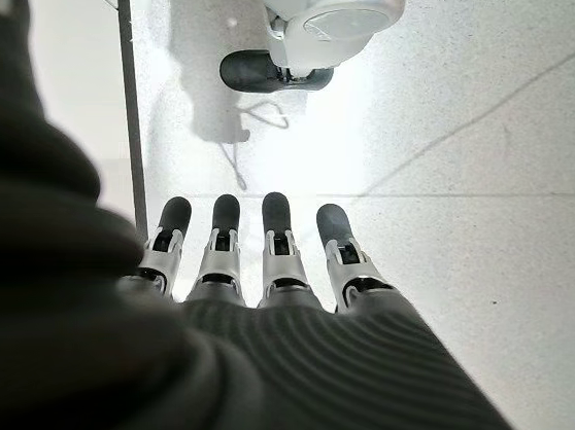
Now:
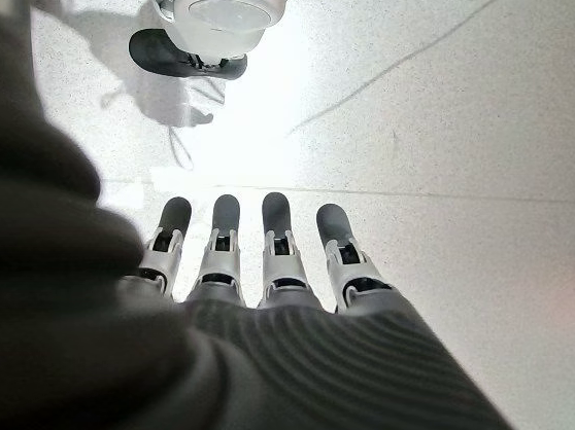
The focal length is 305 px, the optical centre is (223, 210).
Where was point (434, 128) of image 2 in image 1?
[553, 118]
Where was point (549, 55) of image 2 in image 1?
out of view
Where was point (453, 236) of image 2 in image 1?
out of view
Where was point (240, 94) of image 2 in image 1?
[323, 102]
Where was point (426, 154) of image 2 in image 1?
[546, 149]
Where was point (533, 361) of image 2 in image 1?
out of view
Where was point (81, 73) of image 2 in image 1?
[176, 99]
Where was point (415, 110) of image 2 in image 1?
[529, 101]
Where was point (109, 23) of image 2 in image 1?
[200, 51]
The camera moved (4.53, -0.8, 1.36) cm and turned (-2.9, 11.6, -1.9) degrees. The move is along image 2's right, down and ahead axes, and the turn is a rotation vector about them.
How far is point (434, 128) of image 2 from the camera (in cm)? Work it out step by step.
In image 1: (553, 118)
Lens distortion: too large to triangulate
Depth ≈ 52.2 cm
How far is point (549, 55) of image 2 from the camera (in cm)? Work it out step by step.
In image 1: out of view, so can't triangulate
Depth ≈ 49.5 cm
